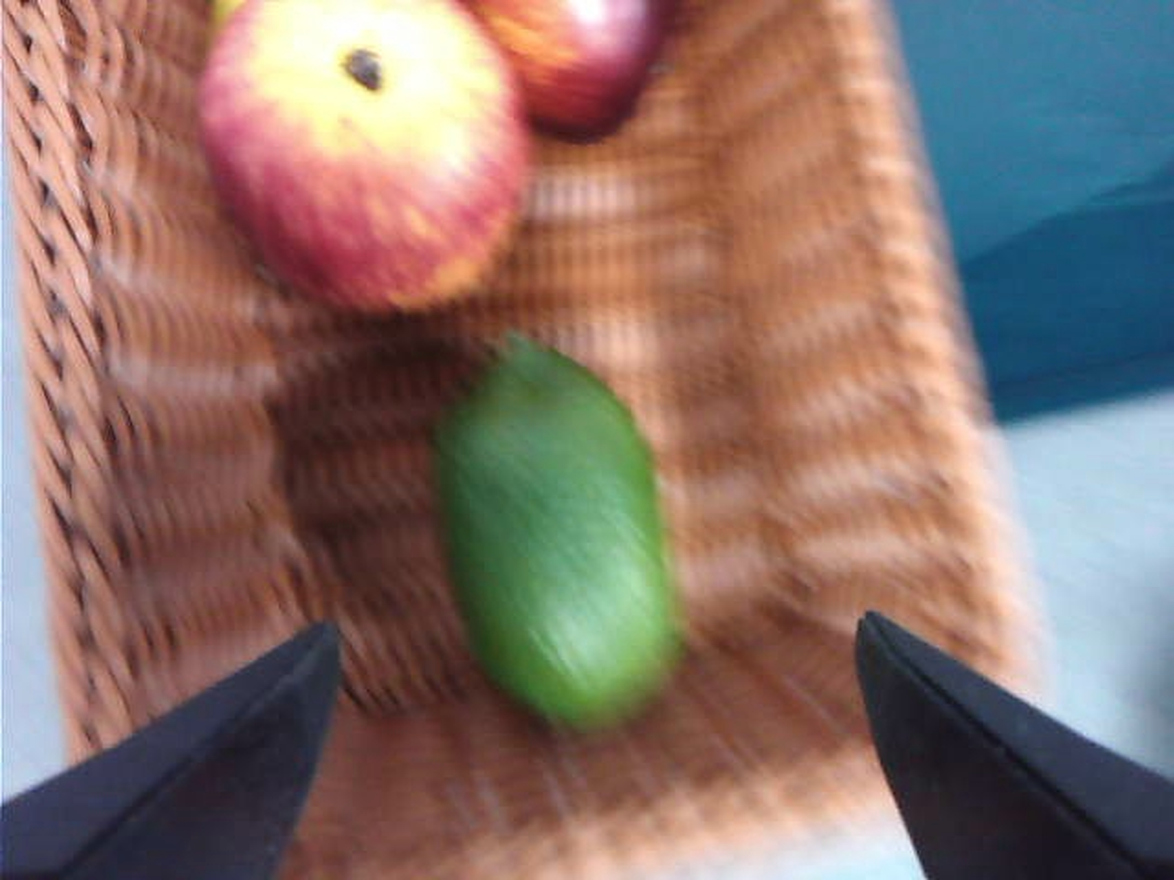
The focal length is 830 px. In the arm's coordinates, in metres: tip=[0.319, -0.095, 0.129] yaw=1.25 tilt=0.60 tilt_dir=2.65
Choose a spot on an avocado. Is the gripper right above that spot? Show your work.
Avocado: pixel (551, 541)
Where the gripper would land: (579, 639)
Gap right in the picture ≈ -0.006 m
Gap up in the picture ≈ 0.019 m
Picture right, in the arm's axes = (cos(yaw), sin(yaw)) = (cos(1.25), sin(1.25)) = (0.315, 0.949)
Picture up, in the arm's axes = (-sin(yaw), cos(yaw)) = (-0.949, 0.315)
Move = gap right · picture right + gap up · picture up = -0.006 · (0.315, 0.949) + 0.019 · (-0.949, 0.315) = (-0.020, 0.000) m
New position = tip + move = (0.319, -0.095) + (-0.020, 0.000) = (0.299, -0.095) m
Distance to move = √((-0.020)² + 0.000²) = 0.02000 m
Lined up (within 0.02 m)? 0.02000 ≥ 0.02, so no
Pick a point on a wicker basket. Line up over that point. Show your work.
Wicker basket: pixel (74, 459)
Where the gripper would land: (579, 639)
Gap right in the picture ≈ -0.097 m
Gap up in the picture ≈ 0.034 m
Picture right, in the arm's axes = (cos(yaw), sin(yaw)) = (cos(1.25), sin(1.25)) = (0.315, 0.949)
Picture up, in the arm's axes = (-sin(yaw), cos(yaw)) = (-0.949, 0.315)
Move = gap right · picture right + gap up · picture up = -0.097 · (0.315, 0.949) + 0.034 · (-0.949, 0.315) = (-0.063, -0.081) m
New position = tip + move = (0.319, -0.095) + (-0.063, -0.081) = (0.256, -0.176) m
Distance to move = √((-0.063)² + (-0.081)²) = 0.103 m
Lined up before moving (within 0.02 m)? 0.103 ≥ 0.02, so no
